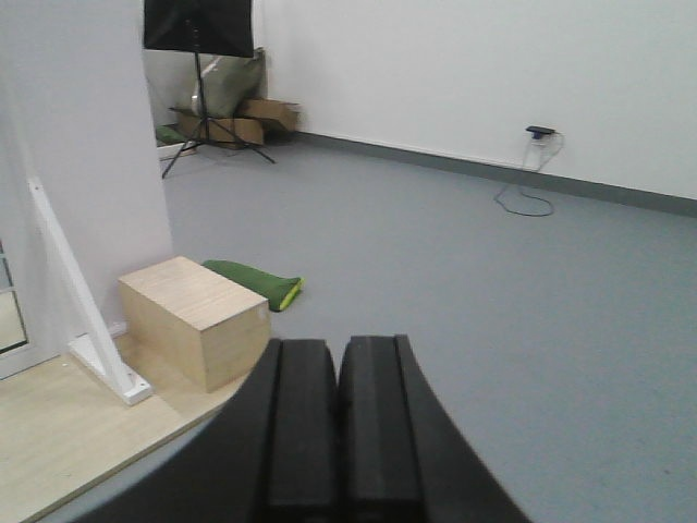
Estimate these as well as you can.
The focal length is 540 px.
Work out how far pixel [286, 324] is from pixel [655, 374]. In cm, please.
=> 118 cm
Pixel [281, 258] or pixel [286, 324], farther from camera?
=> Pixel [281, 258]
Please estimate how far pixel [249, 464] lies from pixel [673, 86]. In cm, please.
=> 327 cm
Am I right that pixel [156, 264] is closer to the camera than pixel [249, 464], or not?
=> No
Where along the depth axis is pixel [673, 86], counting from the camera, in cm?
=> 274 cm
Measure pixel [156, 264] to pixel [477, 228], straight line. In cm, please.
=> 162 cm
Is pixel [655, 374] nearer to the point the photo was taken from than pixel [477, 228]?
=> Yes
